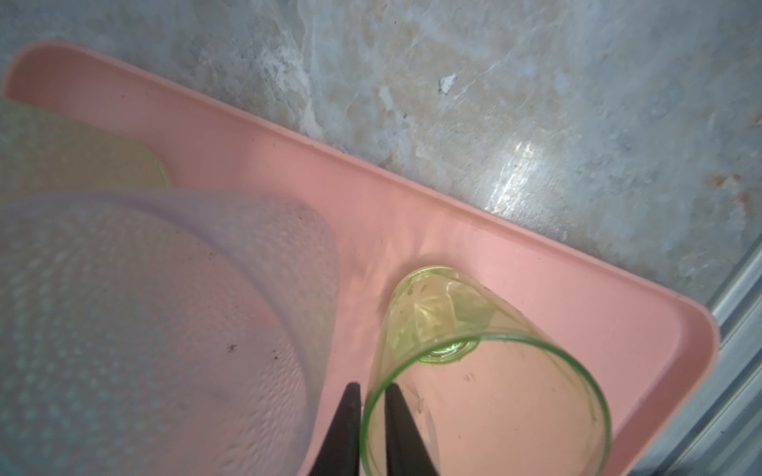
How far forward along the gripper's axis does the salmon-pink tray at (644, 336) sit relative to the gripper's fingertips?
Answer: 5.1 cm.
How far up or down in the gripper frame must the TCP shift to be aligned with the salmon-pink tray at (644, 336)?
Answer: Down: 2.5 cm.
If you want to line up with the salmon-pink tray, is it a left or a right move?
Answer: Right.
